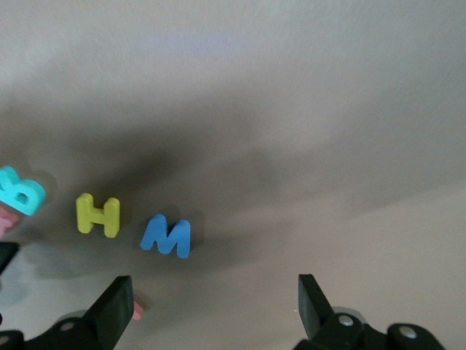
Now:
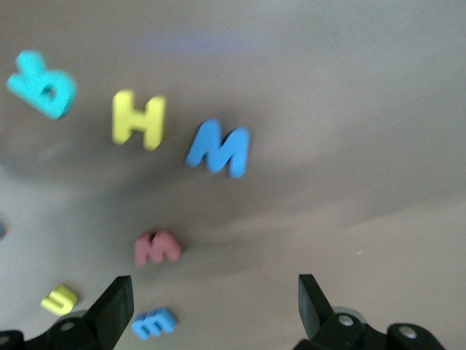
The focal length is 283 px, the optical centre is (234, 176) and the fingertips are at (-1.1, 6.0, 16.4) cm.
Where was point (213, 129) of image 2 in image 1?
[160, 223]
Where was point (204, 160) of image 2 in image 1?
[156, 245]
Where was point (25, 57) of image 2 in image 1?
[0, 173]
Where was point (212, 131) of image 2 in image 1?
[159, 224]
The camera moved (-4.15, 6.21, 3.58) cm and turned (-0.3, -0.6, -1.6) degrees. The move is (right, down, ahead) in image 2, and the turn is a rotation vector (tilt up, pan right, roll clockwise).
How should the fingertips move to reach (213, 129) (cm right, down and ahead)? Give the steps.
Same point in image 1: (160, 223)
Lens distortion: small
With the camera's turn undone = (160, 223) rotated by (0.3, 0.6, 1.6) degrees = (162, 219)
Disparity in y = 219 − 129 = 90 px
Pixels from centre = 219 − 176 = 43 px
Depth = (focal length × move down − pixels from centre × move ahead) / disparity = (283 × 6.21 − 43 × 3.58) / 90 = (1757.43 − 153.94) / 90 = 1603.49 / 90 = 17.8 cm
Right of the camera = (x − centre x) × depth / focal length = (213 − 234) × 17.8 / 283 = -1.3 cm
Down from the camera = (y − centre y) × depth / focal length = (129 − 176) × 17.8 / 283 = -3.0 cm
Offset = (right, down, depth) − fingertips = (-1.3, -3.0, 17.8) − (-1.1, 6.0, 16.4) = (-0.2, -9.0, 1.4) cm
Between the fingers? no
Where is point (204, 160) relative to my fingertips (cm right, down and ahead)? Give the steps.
Same point in image 1: (156, 245)
Lens distortion: small
With the camera's turn undone = (156, 245) rotated by (0.3, 0.6, 1.6) degrees = (157, 241)
Disparity in y = 241 − 160 = 81 px
Pixels from centre = 241 − 176 = 65 px
Depth = (focal length × move down − pixels from centre × move ahead) / disparity = (283 × 6.21 − 65 × 3.58) / 81 = (1757.43 − 232.7) / 81 = 1524.73 / 81 = 18.8 cm
Right of the camera = (x − centre x) × depth / focal length = (204 − 234) × 18.8 / 283 = -2.0 cm
Down from the camera = (y − centre y) × depth / focal length = (160 − 176) × 18.8 / 283 = -1.1 cm
Offset = (right, down, depth) − fingertips = (-2.0, -1.1, 18.8) − (-1.1, 6.0, 16.4) = (-0.9, -7.1, 2.4) cm
Between the fingers? no
